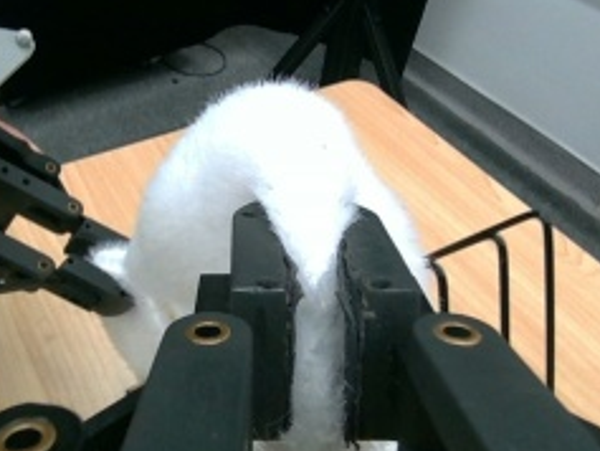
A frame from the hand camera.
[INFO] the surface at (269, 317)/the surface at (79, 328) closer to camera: surface at (269, 317)
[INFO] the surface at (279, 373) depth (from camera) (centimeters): 8.3
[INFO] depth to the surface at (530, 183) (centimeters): 148.5
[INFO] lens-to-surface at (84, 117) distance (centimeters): 150.8
